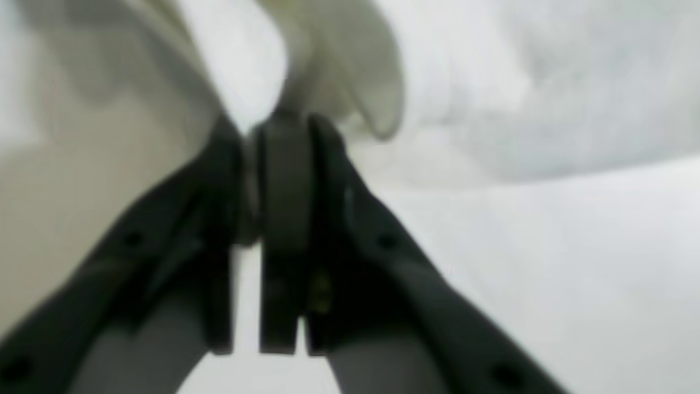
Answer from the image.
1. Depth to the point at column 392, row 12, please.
About 0.116 m from the camera.
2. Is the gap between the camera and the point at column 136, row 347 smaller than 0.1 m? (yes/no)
yes
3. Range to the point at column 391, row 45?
About 0.116 m.
